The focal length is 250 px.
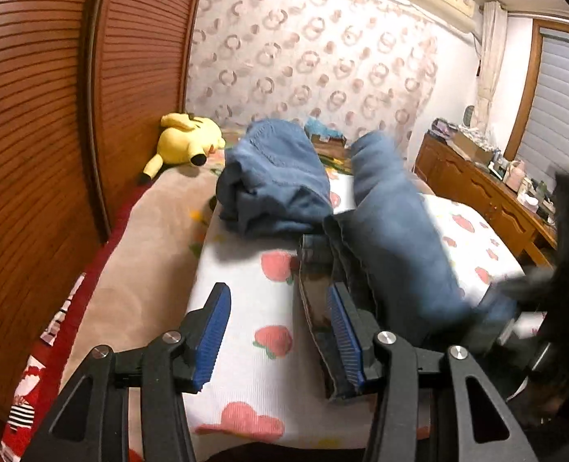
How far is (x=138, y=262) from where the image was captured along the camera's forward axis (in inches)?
19.81

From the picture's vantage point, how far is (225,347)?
197 mm

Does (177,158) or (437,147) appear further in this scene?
(437,147)

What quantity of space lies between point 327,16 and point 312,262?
2.194 metres

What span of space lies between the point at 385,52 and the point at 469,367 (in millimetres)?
2392

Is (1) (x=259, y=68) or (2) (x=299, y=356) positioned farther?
(1) (x=259, y=68)

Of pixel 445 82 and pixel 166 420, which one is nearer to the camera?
pixel 166 420

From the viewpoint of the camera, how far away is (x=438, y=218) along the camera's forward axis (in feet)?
1.545

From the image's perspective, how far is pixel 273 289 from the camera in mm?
260

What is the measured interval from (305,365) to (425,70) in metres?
2.518

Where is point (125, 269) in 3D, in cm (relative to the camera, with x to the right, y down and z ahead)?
(-35.6, 8.6, 48.3)

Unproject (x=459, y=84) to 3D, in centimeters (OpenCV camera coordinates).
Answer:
(172.0, -142.4, 172.8)

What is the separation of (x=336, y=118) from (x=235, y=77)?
941 millimetres

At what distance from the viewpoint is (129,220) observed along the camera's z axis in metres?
0.599

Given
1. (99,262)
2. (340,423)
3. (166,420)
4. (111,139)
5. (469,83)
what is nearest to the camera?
(166,420)

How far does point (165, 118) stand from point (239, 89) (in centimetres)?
122.8

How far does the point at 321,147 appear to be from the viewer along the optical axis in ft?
4.951

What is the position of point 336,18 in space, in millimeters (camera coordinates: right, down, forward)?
(442, -1746, 1509)

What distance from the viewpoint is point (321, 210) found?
32.6 cm

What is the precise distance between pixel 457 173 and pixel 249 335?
6.911ft

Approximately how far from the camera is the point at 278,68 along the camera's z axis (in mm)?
1778

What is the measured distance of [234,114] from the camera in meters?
1.994

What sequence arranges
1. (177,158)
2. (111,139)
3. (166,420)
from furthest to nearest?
(177,158), (111,139), (166,420)
